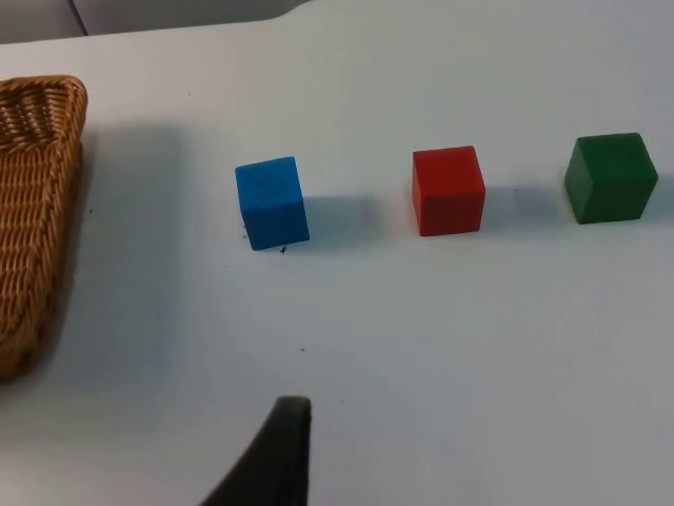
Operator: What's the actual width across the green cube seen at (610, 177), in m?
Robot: 0.074 m
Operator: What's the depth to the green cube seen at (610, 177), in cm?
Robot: 47.1 cm
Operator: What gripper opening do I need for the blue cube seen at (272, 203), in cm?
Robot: 4.8 cm
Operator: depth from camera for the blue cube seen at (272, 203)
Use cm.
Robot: 48.6 cm
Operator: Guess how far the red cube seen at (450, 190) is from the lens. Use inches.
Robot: 18.8 in
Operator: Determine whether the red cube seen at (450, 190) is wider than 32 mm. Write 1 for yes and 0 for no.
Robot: 1
